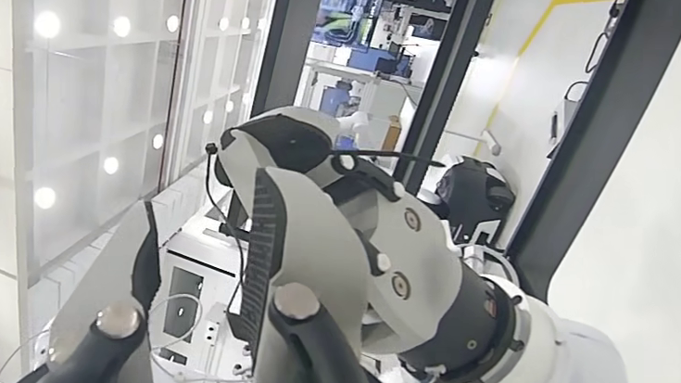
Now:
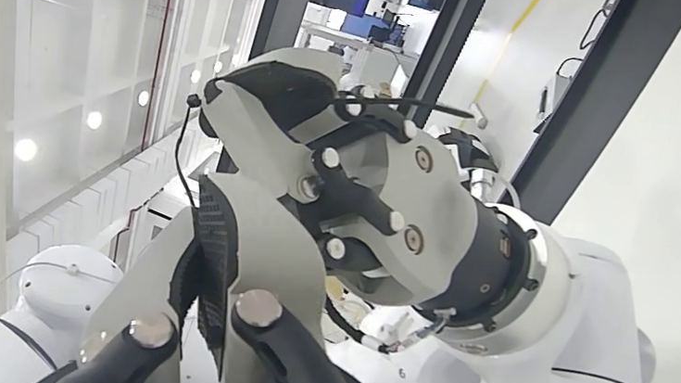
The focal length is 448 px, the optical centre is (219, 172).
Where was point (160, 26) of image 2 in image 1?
[171, 71]
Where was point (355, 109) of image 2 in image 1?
moved
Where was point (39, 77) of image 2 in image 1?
[55, 128]
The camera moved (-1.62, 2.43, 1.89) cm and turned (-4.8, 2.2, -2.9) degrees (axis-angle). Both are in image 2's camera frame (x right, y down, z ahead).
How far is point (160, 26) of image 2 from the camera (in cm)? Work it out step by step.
Match in image 1: (171, 71)
Lens distortion: small
Corrected for the turn = (171, 71) rotated by (4.8, -2.2, 2.9) degrees = (158, 27)
Shift in x = 158 - 160 = -2 px, too small to triangulate
Depth ≈ 477.0 cm
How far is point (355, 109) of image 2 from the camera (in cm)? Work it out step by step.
Match in image 1: it moved, so can't triangulate
Depth ≈ 19.5 cm
